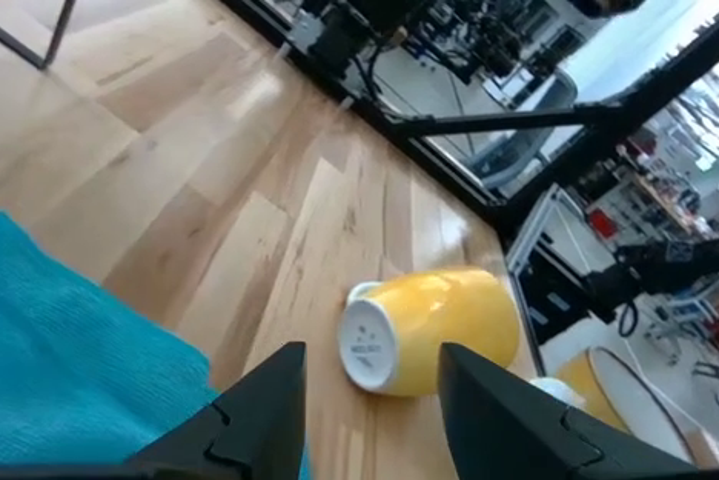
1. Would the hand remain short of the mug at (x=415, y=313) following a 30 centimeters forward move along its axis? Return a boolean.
False
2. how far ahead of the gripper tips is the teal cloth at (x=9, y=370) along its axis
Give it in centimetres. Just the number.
7.0
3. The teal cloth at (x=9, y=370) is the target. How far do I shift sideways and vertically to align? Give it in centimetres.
13.6 left / 4.2 down
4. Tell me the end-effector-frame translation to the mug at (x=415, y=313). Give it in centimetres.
4.0 right / 7.2 down / 19.4 forward
